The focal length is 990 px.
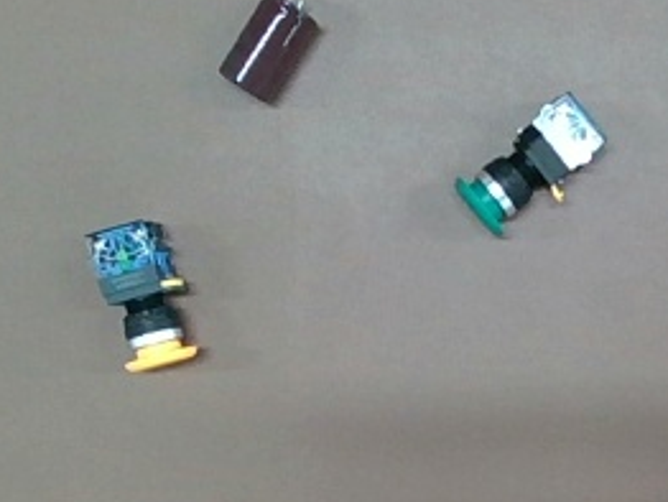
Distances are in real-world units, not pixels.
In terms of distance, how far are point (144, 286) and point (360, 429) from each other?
141 millimetres

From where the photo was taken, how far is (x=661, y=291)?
0.531 m

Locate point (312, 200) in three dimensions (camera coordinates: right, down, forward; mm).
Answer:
(-10, -27, 566)

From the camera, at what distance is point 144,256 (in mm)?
556

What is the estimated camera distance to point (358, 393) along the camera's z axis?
22.22 inches

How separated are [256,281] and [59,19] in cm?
17.6

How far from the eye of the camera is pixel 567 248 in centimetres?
54.0

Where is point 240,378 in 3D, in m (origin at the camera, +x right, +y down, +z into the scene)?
(-0.052, 0.074, 0.577)

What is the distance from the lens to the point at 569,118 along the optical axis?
0.513m

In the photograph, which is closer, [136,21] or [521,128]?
[521,128]

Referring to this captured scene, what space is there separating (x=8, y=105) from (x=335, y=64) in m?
0.183

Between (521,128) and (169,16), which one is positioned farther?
(169,16)

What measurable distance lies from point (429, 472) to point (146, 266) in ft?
0.631

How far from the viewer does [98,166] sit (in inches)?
23.13

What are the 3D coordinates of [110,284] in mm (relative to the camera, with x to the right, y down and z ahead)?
(-116, 19, 556)

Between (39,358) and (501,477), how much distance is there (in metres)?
0.273

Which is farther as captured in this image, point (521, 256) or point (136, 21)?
point (136, 21)

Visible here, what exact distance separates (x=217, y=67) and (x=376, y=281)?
14.4 cm

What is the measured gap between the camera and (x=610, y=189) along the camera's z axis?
0.535m

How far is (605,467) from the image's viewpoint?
1.769 ft

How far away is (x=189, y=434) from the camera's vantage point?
0.583m
